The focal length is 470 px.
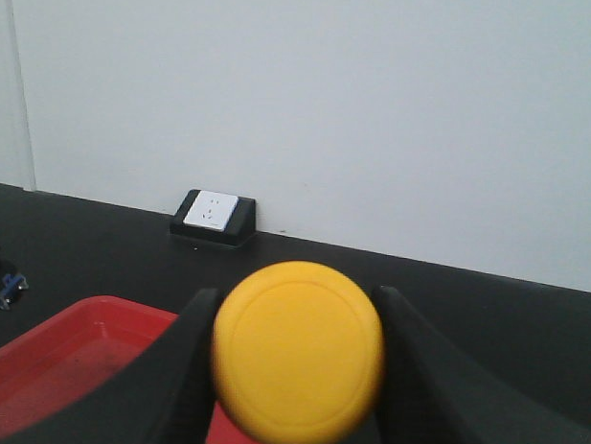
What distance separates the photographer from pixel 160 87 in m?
0.939

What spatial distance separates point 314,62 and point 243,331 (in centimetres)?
78.3

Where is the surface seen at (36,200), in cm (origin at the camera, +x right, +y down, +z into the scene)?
(-58.6, -4.8, 108.3)

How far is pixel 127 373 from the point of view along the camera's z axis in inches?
3.16

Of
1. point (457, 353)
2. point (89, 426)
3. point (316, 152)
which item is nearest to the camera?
point (89, 426)

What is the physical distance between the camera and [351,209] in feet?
2.951

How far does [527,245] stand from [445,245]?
0.432ft

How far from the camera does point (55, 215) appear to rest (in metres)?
1.009

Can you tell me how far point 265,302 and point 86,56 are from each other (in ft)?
3.352

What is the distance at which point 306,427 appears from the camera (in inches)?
3.68

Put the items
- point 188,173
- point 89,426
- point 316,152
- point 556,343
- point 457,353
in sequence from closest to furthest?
point 89,426
point 457,353
point 556,343
point 316,152
point 188,173

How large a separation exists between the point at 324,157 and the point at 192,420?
2.671ft

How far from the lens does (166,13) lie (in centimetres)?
87.5

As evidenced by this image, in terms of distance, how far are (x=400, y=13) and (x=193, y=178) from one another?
512 millimetres

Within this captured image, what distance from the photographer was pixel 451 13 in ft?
2.397

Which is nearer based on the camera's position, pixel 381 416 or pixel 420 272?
pixel 381 416

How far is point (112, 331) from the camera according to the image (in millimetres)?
631

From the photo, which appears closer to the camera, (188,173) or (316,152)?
(316,152)

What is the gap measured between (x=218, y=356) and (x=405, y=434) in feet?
0.130

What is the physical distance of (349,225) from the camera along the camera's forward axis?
912 millimetres

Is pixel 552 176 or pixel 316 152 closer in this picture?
pixel 552 176

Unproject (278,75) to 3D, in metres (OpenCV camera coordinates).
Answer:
(-0.032, -0.266, 0.852)

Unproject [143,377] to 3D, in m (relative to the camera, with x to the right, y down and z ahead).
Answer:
(-0.025, 0.025, 0.079)
